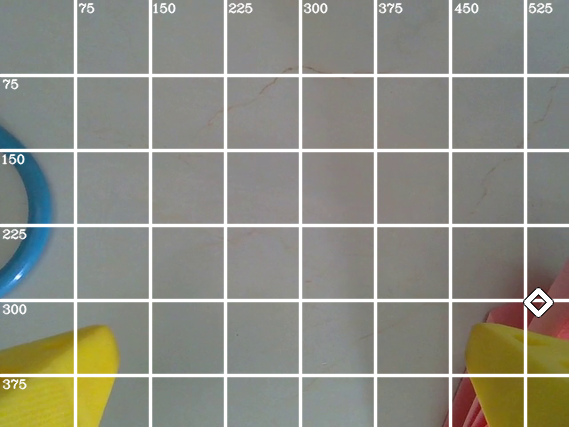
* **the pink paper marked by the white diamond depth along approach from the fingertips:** 12 centimetres.
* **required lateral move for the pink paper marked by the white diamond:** Right.
